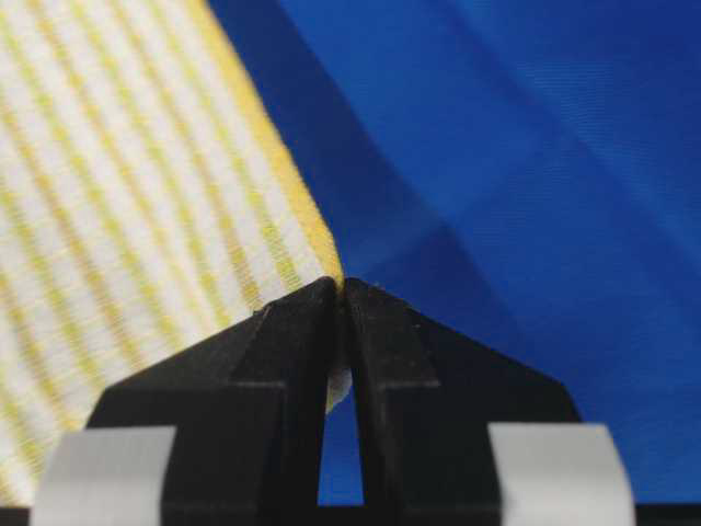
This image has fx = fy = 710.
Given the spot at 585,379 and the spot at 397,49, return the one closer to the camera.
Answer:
That's the spot at 585,379.
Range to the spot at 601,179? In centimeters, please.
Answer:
That's 23.0 centimeters.
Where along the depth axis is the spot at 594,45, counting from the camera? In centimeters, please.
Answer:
The depth is 24.6 centimeters.
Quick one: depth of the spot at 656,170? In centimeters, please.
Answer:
Estimated at 22.9 centimeters.
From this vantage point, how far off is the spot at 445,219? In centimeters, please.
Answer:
I'd estimate 23.1 centimeters.
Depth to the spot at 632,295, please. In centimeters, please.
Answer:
I'd estimate 21.2 centimeters.
